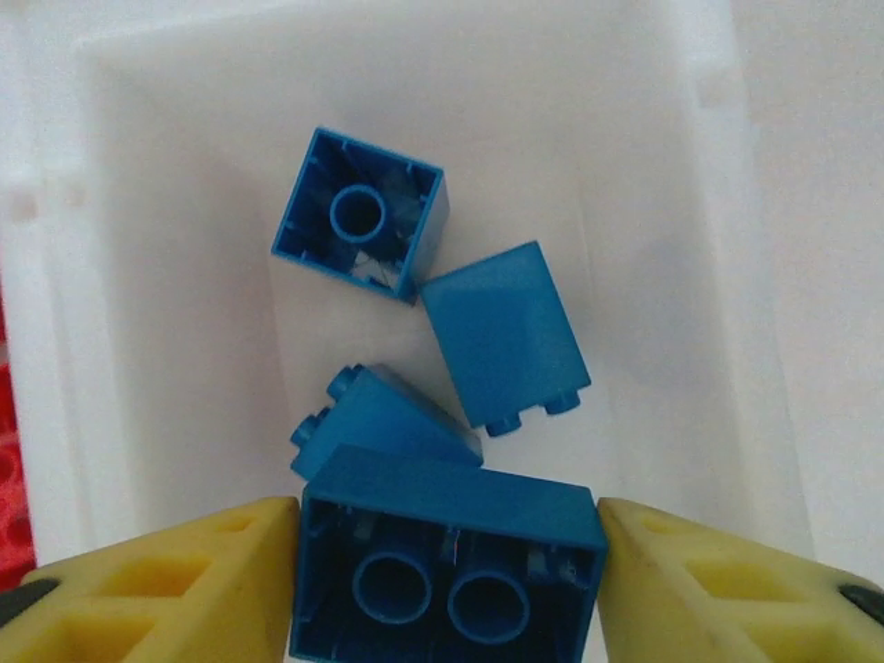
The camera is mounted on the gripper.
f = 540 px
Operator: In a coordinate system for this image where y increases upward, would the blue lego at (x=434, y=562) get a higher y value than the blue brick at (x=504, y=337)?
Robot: no
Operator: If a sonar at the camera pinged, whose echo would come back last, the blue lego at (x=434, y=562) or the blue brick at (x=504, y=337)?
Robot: the blue brick
